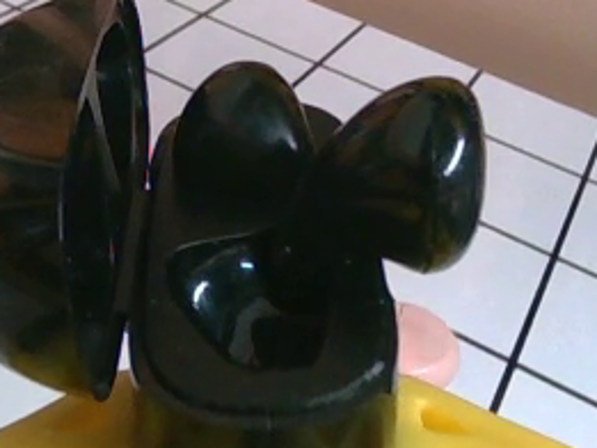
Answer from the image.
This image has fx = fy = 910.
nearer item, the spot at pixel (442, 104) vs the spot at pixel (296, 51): The spot at pixel (442, 104).
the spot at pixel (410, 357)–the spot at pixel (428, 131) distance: 358 millimeters.
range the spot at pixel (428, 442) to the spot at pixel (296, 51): 605 millimeters.
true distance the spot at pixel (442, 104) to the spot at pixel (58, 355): 38 millimeters.
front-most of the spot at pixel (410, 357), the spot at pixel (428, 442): The spot at pixel (428, 442).
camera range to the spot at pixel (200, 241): 79 millimeters.
